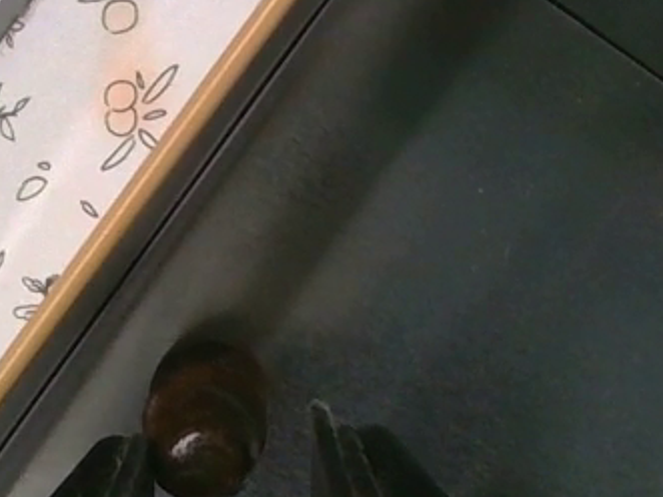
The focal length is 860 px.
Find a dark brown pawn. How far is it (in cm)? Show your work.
Position in the image: (203, 415)
Endpoints: (143, 422), (265, 422)
Apparent size = 265 - 143 = 122 px
True size ≈ 1.6 cm
Distance from the camera = focal length × true size / apparent size = 860 × 1.6 / 122 = 11.3 cm
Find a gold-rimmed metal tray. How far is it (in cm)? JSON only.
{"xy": [603, 187], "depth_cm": 12.9}
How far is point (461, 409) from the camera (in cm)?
12.9
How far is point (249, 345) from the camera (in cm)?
13.0
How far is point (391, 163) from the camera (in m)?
0.13
